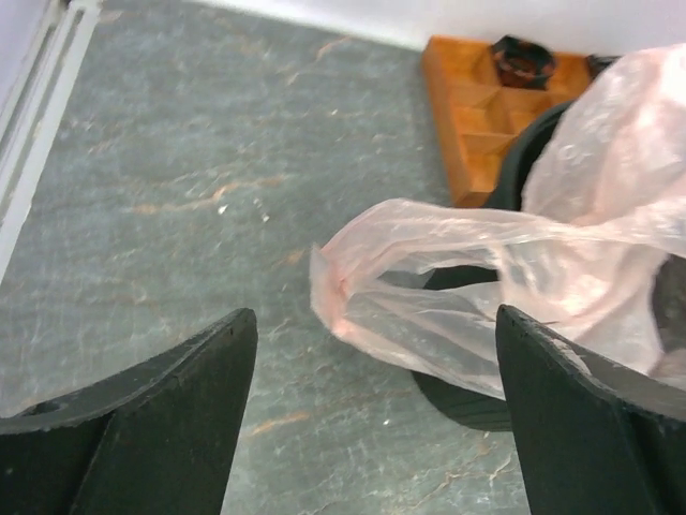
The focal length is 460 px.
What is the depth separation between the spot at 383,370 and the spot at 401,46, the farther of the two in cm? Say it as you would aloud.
Twenty-one centimetres.

